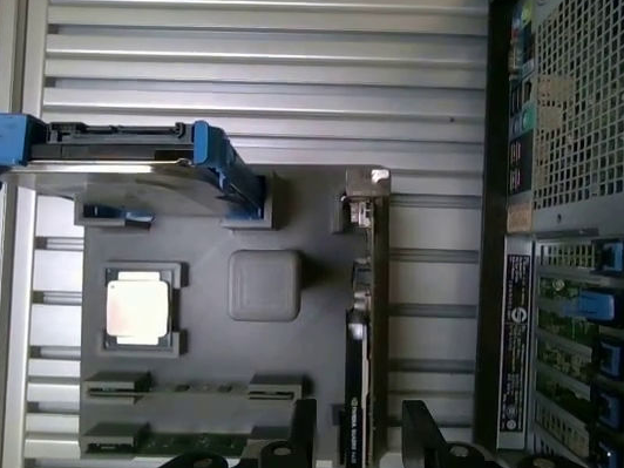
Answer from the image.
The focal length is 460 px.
which is deeper the spot at (189,250) or the spot at (549,406)
Format: JSON
=> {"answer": "spot at (189,250)"}
What depth would a depth sensor at the camera report for the spot at (120,406)? Report lengths in m. Format: JSON
=> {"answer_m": 0.321}
Which object lies further away from the lens, the spot at (529,85) or the spot at (76,6)? Format: JSON
=> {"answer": "spot at (76,6)"}
